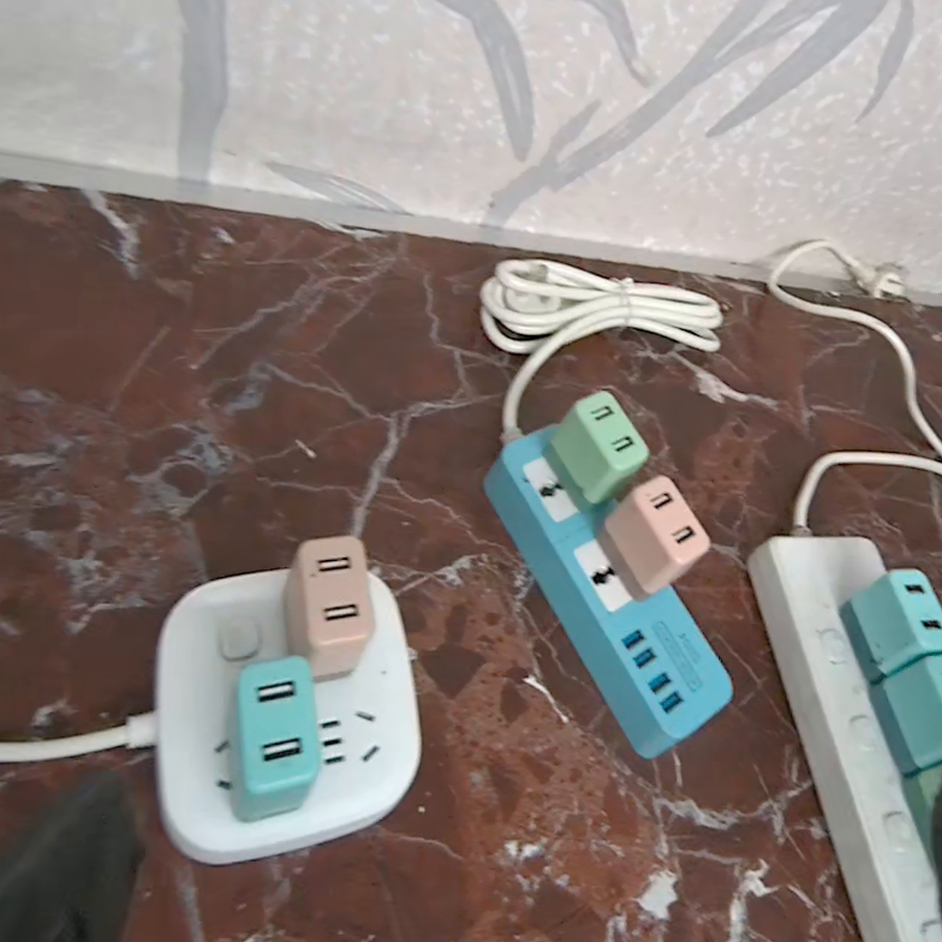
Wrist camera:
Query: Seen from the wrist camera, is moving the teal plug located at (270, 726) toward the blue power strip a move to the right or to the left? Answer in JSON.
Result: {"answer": "right"}
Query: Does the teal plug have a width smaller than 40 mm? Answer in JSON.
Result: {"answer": true}
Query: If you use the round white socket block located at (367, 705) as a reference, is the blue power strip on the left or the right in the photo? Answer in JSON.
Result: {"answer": "right"}
